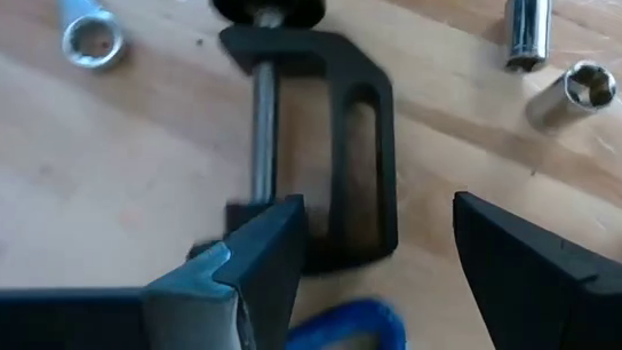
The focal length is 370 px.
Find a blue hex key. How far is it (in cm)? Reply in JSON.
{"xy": [340, 321], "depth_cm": 12.4}
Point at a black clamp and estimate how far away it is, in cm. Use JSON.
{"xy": [367, 64], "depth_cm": 11.7}
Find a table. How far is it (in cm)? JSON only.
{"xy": [110, 167], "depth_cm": 14.2}
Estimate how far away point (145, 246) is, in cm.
13.5
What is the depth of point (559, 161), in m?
0.14
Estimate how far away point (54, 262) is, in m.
0.13
